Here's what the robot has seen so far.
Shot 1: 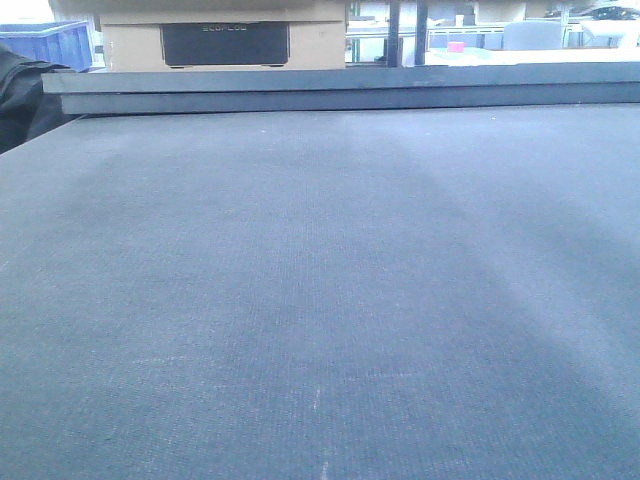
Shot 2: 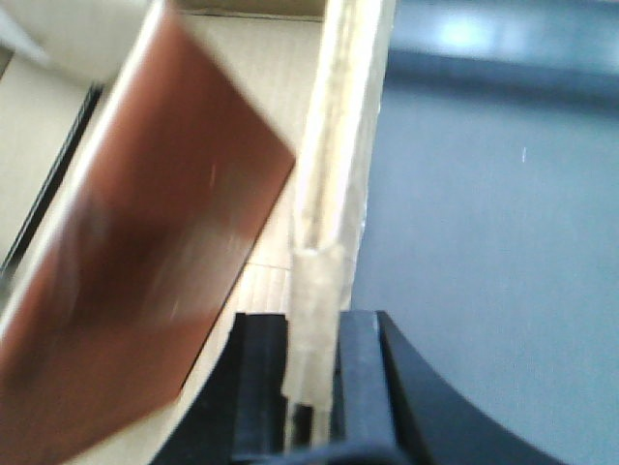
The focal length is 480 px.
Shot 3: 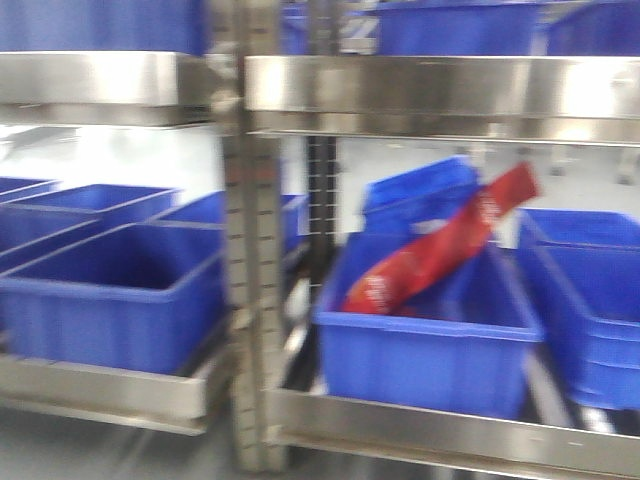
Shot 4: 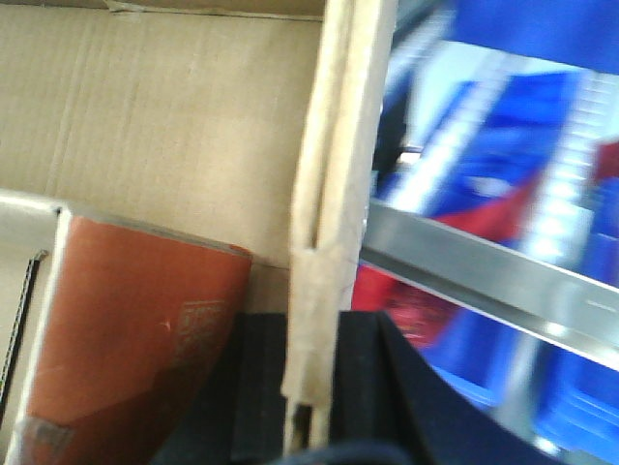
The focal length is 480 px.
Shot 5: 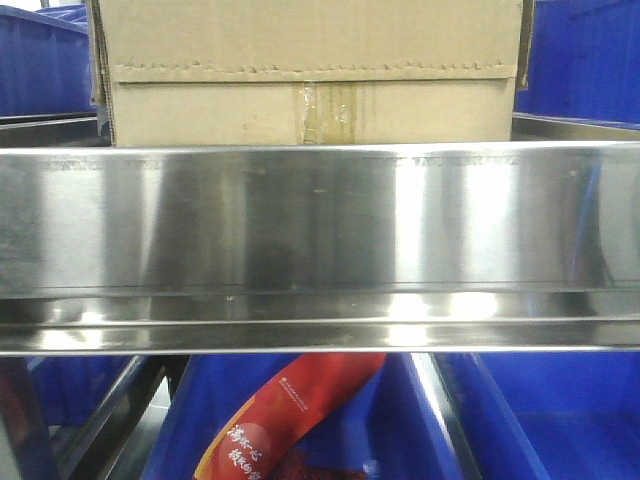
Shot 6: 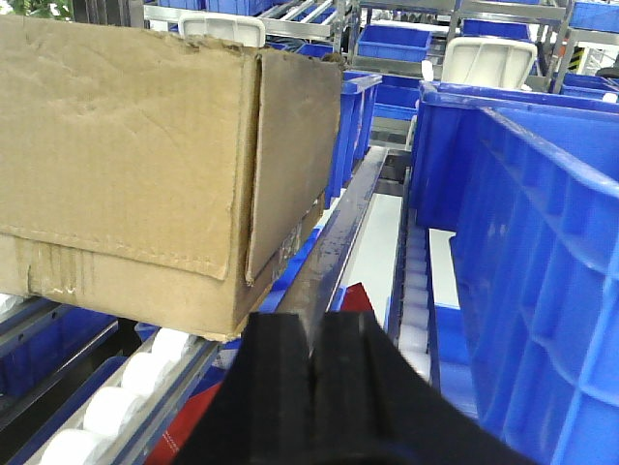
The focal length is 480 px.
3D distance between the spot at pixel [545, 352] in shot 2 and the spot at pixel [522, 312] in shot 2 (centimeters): 4.9
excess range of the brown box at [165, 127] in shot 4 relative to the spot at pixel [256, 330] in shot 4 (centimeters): 18.1
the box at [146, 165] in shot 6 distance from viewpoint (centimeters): 29.6
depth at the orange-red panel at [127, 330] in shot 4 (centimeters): 11.9
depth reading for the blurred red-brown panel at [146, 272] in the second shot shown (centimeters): 17.1
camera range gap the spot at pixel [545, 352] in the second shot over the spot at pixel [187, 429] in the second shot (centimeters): 44.1
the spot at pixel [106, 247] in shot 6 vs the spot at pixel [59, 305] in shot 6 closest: spot at pixel [106, 247] in shot 6
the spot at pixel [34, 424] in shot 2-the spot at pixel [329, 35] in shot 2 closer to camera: spot at pixel [329, 35] in shot 2
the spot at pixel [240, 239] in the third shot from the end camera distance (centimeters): 27.1
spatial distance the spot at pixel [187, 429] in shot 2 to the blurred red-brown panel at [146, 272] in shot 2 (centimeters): 10.1
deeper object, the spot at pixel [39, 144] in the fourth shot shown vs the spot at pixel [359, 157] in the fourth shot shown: spot at pixel [39, 144] in the fourth shot shown
